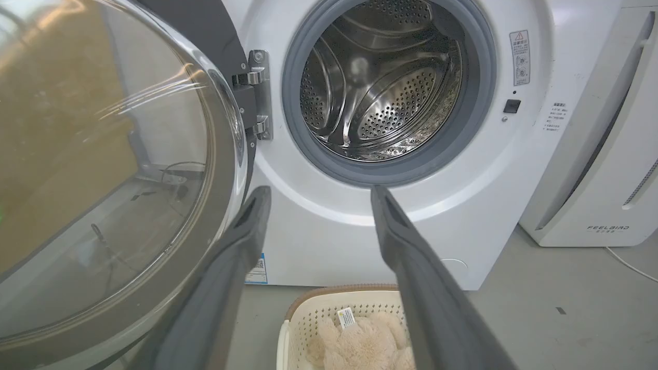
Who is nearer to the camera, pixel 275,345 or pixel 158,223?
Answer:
Going with pixel 158,223.
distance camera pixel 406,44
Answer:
Approximately 0.634 metres.
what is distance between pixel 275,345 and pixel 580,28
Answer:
It comes to 0.756 metres.
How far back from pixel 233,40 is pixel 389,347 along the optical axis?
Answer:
0.132 metres, approximately.
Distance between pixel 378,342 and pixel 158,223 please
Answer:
roughly 0.383 metres
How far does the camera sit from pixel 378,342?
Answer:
It's roughly 0.429 metres from the lens.
